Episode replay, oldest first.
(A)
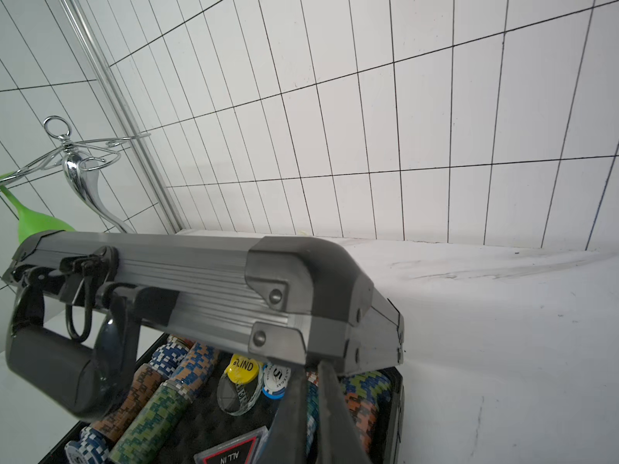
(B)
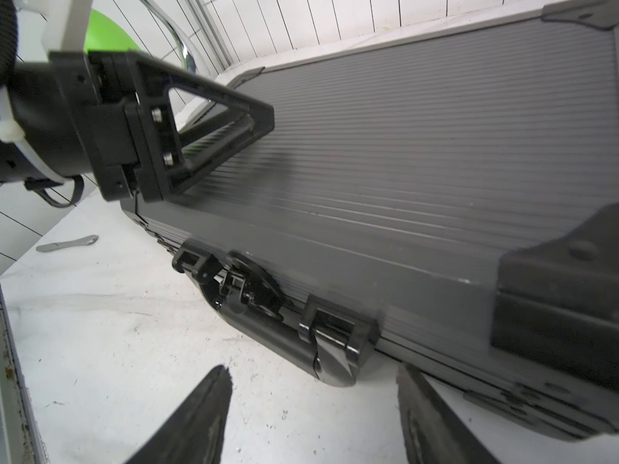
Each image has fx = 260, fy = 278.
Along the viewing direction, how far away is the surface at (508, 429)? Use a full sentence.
The range from the camera to the surface at (508, 429) is 131 mm.

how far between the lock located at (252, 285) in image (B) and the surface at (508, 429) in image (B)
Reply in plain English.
Straight-line distance, the lock located at (252, 285) in image (B) to the surface at (508, 429) in image (B): 150 mm.

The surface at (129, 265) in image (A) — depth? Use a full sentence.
The camera is separated from the surface at (129, 265) in image (A) by 158 mm.

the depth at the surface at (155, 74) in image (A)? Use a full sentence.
The distance from the camera to the surface at (155, 74) in image (A) is 639 mm.

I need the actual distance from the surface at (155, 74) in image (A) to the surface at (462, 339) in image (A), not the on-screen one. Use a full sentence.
The Euclidean distance from the surface at (155, 74) in image (A) to the surface at (462, 339) in image (A) measures 812 mm.

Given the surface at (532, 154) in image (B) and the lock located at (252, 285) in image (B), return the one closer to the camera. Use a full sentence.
Measured from the camera, the closer of the surface at (532, 154) in image (B) and the lock located at (252, 285) in image (B) is the surface at (532, 154) in image (B).

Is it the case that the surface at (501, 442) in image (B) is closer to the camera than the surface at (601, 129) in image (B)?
no

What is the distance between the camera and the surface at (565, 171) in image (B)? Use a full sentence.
The camera is separated from the surface at (565, 171) in image (B) by 91 mm.

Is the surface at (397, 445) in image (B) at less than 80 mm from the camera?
no

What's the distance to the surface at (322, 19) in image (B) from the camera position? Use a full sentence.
The camera's distance to the surface at (322, 19) in image (B) comes out to 541 mm.

